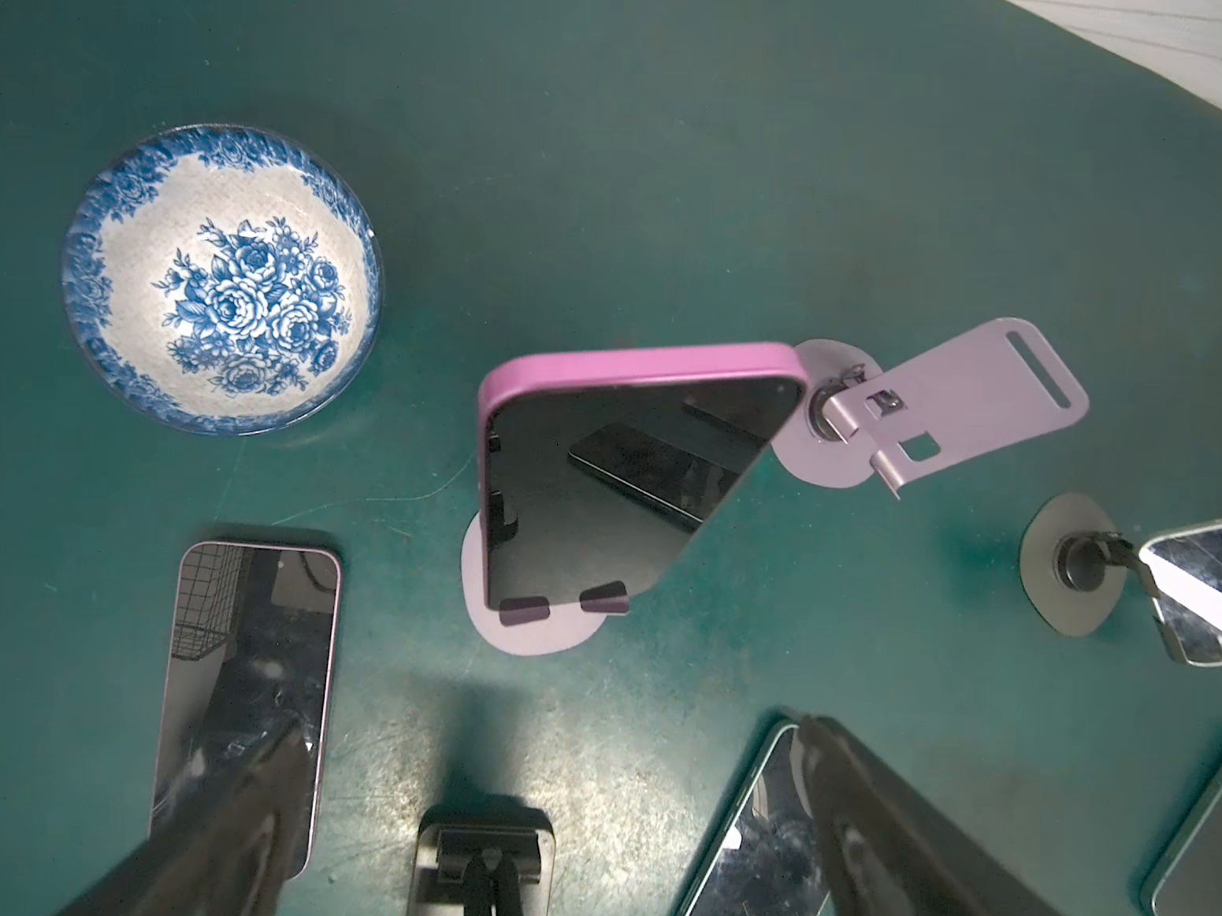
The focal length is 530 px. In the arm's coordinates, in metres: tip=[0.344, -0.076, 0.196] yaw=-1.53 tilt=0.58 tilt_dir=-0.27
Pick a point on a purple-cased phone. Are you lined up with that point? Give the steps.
Purple-cased phone: pixel (542, 374)
Where the gripper would land: (495, 614)
Error right in the picture ≈ -0.002 m
Error up in the picture ≈ 0.064 m
Picture right, in the arm's axes = (cos(yaw), sin(yaw)) = (cos(-1.53), sin(-1.53)) = (0.041, -0.999)
Picture up, in the arm's axes = (-sin(yaw), cos(yaw)) = (0.999, 0.041)
Move = error right × picture right + error up × picture up = -0.002 × (0.041, -0.999) + 0.064 × (0.999, 0.041) = (0.064, 0.005) m
New position = tip + move = (0.344, -0.076) + (0.064, 0.005) = (0.408, -0.071) m
Length of the move = √(0.064² + 0.005²) = 0.064 m
Lined up (within 0.02 m)? 0.064 ≥ 0.02, so no
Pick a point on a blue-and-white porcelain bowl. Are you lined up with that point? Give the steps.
Blue-and-white porcelain bowl: pixel (222, 262)
Where the gripper would land: (495, 614)
Error right in the picture ≈ -0.125 m
Error up in the picture ≈ 0.147 m
Picture right, in the arm's axes = (cos(yaw), sin(yaw)) = (cos(-1.53), sin(-1.53)) = (0.041, -0.999)
Picture up, in the arm's axes = (-sin(yaw), cos(yaw)) = (0.999, 0.041)
Move = error right × picture right + error up × picture up = -0.125 × (0.041, -0.999) + 0.147 × (0.999, 0.041) = (0.142, 0.131) m
New position = tip + move = (0.344, -0.076) + (0.142, 0.131) = (0.486, 0.055) m
Length of the move = √(0.142² + 0.131²) = 0.193 m
Lined up (within 0.02 m)? 0.193 ≥ 0.02, so no
